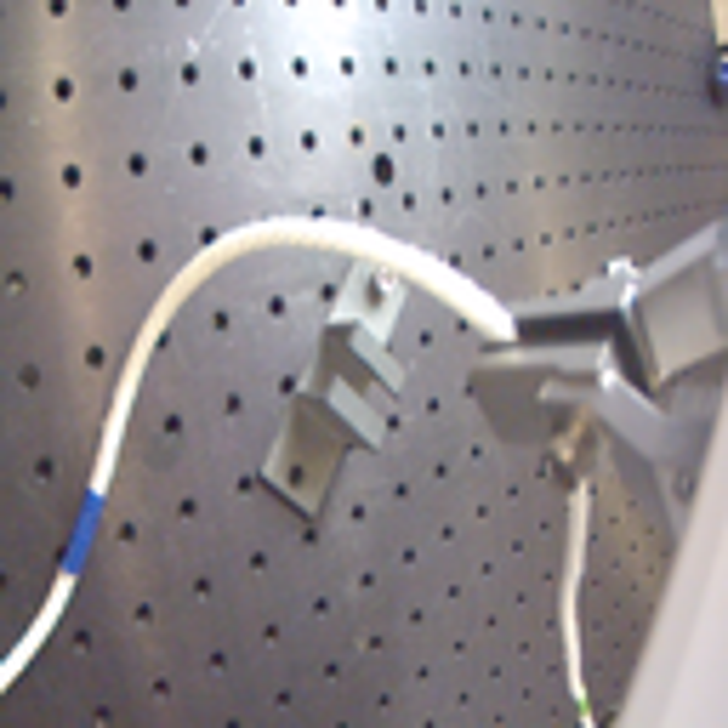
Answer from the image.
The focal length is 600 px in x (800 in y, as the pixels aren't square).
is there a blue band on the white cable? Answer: Yes, there is.
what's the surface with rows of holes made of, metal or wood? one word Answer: Metal
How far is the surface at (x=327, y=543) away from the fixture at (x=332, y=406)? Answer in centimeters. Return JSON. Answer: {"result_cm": 5.5}
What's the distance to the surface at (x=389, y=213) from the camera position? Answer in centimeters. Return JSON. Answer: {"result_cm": 26.4}
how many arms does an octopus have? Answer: An octopus has eight arms.
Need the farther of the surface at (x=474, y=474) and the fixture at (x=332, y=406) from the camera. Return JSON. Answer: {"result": "surface at (x=474, y=474)"}
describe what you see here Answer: A white cable with a blue band arcs over a perforated metal surface to a grey metal part on the right, with a small bent metal bracket on the surface and a thinner white cable at lower right.
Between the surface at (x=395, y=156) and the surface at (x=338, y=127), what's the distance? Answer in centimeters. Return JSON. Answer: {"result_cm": 3.1}
